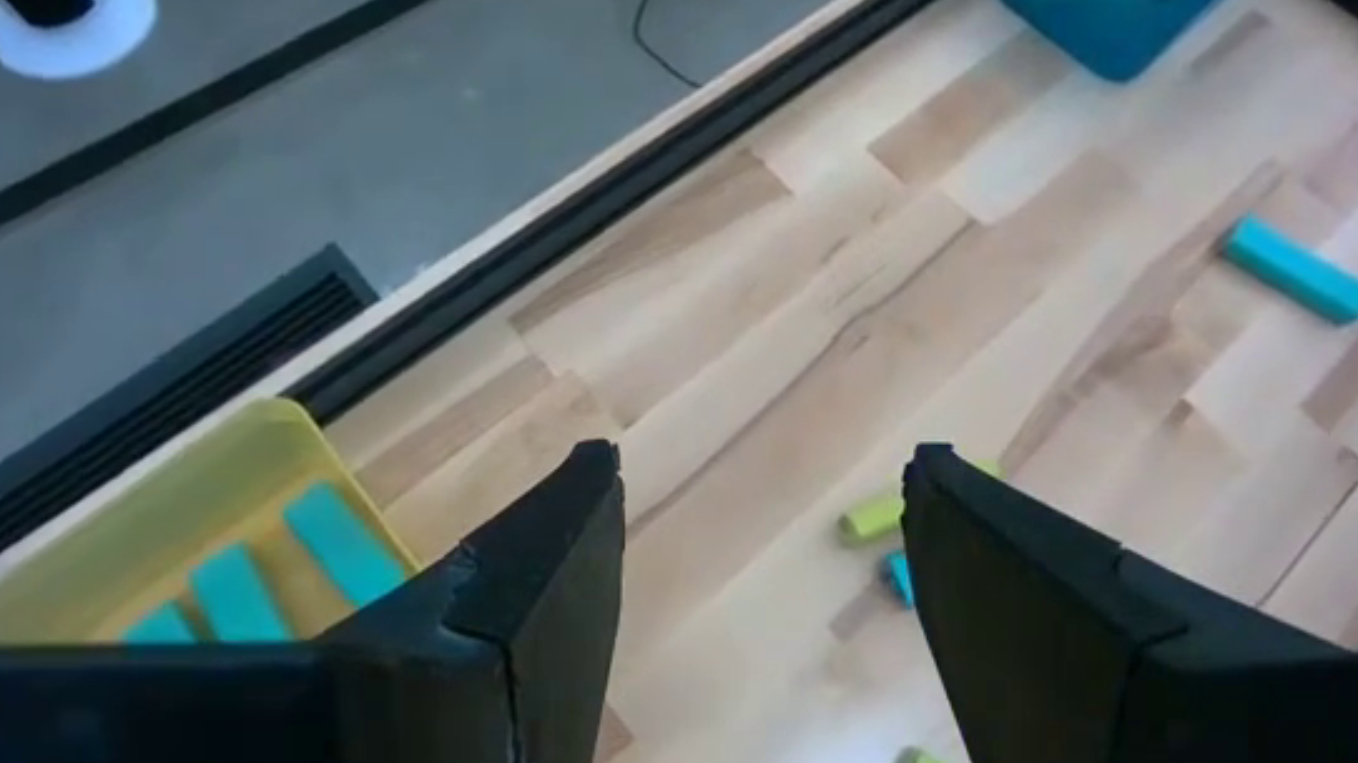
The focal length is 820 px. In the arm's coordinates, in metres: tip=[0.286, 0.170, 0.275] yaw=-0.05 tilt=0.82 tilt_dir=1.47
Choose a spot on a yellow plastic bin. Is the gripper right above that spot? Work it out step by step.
Yellow plastic bin: pixel (209, 503)
Spot straight below the gripper: (686, 667)
Error right in the picture ≈ -0.214 m
Error up in the picture ≈ 0.066 m
Picture right, in the arm's axes = (cos(yaw), sin(yaw)) = (cos(-0.05), sin(-0.05)) = (0.999, -0.050)
Picture up, in the arm's axes = (-sin(yaw), cos(yaw)) = (0.050, 0.999)
Move = error right × picture right + error up × picture up = -0.214 × (0.999, -0.050) + 0.066 × (0.050, 0.999) = (-0.210, 0.077) m
New position = tip + move = (0.286, 0.170) + (-0.210, 0.077) = (0.076, 0.247) m
Distance to move = √((-0.210)² + 0.077²) = 0.224 m
Lined up (within 0.02 m)? 0.224 ≥ 0.02, so no
